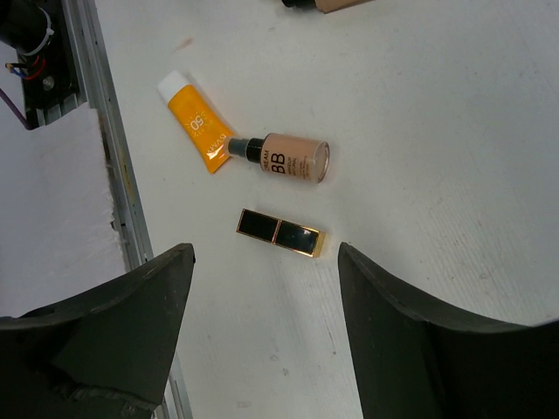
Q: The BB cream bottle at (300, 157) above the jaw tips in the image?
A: yes
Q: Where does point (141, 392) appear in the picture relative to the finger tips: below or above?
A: below
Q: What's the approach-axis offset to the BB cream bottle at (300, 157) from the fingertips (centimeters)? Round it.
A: 13 centimeters
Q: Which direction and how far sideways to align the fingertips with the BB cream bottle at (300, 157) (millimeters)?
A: right 22 millimeters
